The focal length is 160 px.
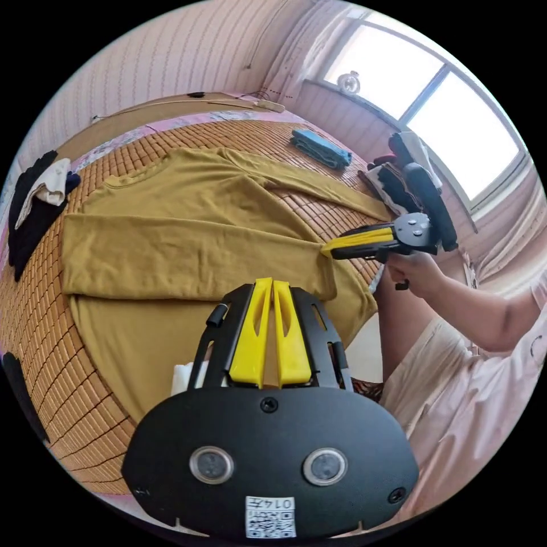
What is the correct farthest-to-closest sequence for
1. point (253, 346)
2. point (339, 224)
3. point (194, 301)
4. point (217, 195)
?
1. point (339, 224)
2. point (217, 195)
3. point (194, 301)
4. point (253, 346)

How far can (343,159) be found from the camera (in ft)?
1.651

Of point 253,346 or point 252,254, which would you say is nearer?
point 253,346

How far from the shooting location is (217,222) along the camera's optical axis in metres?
0.264

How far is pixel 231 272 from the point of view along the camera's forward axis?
23.4 centimetres

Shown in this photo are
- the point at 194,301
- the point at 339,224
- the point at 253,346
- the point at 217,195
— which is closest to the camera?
the point at 253,346

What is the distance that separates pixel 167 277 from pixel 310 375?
22.4 centimetres

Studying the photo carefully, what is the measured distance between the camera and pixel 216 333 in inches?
3.02

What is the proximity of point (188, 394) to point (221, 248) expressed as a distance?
8.84 inches

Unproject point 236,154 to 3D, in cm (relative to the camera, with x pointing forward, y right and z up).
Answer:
(36.4, -11.4, 35.1)

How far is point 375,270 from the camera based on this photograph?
37.3 cm

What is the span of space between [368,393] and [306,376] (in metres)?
0.384

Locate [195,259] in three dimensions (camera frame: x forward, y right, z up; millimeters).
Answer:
(223, -122, 30)

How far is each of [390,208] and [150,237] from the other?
2.621 feet

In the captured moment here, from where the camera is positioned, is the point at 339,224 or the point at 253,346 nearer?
the point at 253,346

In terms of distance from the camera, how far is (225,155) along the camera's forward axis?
35.2cm

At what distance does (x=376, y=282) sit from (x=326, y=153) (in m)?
0.528

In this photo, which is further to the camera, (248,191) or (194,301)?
(248,191)

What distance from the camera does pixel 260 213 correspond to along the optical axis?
0.295 meters

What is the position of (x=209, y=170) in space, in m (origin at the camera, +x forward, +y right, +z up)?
(0.314, -0.160, 0.263)

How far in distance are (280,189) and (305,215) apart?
0.095 m

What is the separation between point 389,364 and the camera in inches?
11.90

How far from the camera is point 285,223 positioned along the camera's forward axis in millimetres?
301
